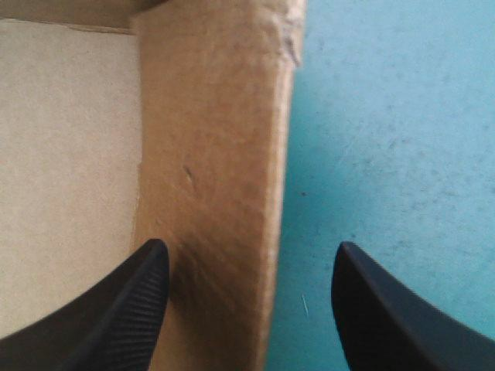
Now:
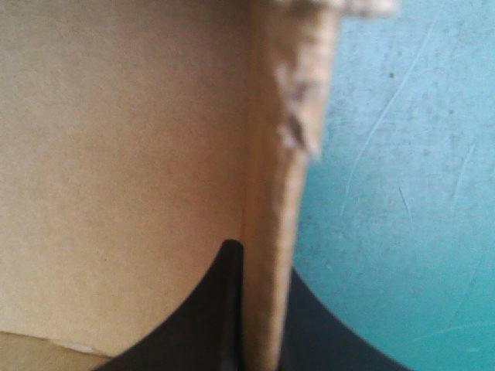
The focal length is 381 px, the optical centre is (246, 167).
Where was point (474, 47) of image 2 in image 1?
[376, 184]
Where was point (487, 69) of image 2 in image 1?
[386, 205]
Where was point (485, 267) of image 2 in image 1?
out of view
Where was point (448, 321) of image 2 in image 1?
out of view
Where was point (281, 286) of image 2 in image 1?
on the gripper
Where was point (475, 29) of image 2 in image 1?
[378, 169]
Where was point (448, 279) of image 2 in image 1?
out of view
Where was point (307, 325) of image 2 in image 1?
on the gripper
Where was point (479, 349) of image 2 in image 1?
out of view
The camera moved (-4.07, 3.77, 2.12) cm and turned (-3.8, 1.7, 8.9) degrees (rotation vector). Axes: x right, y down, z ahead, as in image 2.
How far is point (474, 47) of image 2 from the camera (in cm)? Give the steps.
Same point in image 1: (376, 184)
Lens distortion: small
With the camera's turn undone = (376, 184) rotated by (3.8, -1.7, -8.9) degrees = (363, 140)
Parallax in x = 363 - 474 = -111 px
Pixels from centre = 363 - 246 = 117 px
Depth = (focal length · move right - pixels from centre · move ahead) / parallax = (381 · (-4.07) - 117 · 2.12) / (-111) = (-1550.67 - 248.04) / (-111) = -1798.71 / (-111) = 16.2 cm
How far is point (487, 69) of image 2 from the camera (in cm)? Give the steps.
Same point in image 1: (386, 205)
Lens distortion: small
With the camera's turn undone = (386, 205) rotated by (3.8, -1.7, -8.9) degrees = (375, 159)
Parallax in x = 375 - 487 = -112 px
Pixels from centre = 375 - 246 = 129 px
Depth = (focal length · move right - pixels from centre · move ahead) / parallax = (381 · (-4.07) - 129 · 2.12) / (-112) = (-1550.67 - 273.48) / (-112) = -1824.15 / (-112) = 16.3 cm
